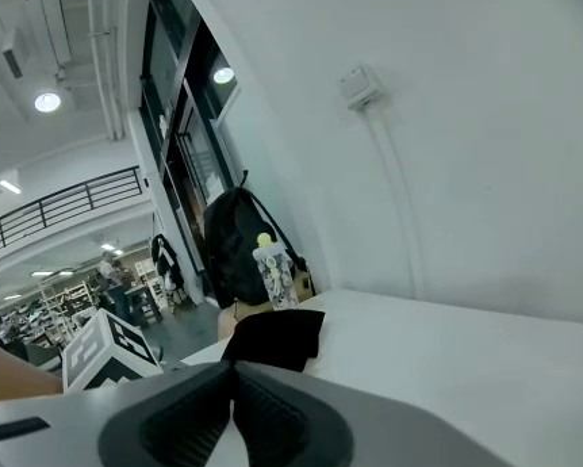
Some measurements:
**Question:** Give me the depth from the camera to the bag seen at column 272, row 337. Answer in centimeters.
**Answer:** About 40.2cm

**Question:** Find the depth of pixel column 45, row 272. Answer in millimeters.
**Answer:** About 2333mm

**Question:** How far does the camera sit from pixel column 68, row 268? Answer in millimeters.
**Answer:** About 2694mm

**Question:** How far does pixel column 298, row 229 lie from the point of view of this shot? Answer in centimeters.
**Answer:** About 73.3cm

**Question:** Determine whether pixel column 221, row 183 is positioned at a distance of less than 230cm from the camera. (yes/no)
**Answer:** Yes

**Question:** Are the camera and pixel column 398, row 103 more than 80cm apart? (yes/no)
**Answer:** No

